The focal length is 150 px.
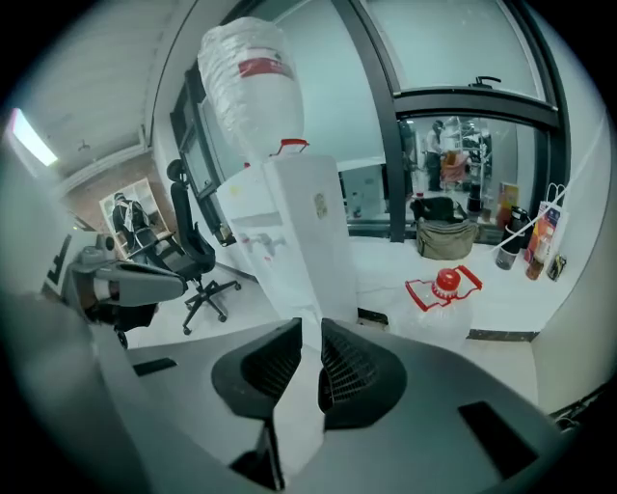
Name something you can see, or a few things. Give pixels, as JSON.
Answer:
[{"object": "red cap", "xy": [447, 283]}]

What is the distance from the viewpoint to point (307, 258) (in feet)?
1.126

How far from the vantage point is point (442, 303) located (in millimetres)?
279

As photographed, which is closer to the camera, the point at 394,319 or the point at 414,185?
the point at 394,319

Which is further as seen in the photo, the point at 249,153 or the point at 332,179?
the point at 332,179

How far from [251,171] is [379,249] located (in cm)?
68.1

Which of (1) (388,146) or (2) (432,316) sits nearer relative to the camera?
(2) (432,316)

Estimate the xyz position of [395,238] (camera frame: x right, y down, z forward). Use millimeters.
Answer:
(451, -46, 716)

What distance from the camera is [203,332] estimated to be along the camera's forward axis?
0.925 metres

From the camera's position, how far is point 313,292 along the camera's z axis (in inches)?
15.09

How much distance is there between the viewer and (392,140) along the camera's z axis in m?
0.498

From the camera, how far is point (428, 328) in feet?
0.989

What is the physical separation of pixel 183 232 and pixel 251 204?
35.56 inches

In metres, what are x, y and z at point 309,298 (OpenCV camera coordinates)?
(-0.005, 0.149, 0.407)

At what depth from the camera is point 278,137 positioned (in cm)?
31.7

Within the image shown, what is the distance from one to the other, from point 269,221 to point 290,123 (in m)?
0.264

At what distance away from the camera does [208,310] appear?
1.139 meters

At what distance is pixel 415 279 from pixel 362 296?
28.7cm
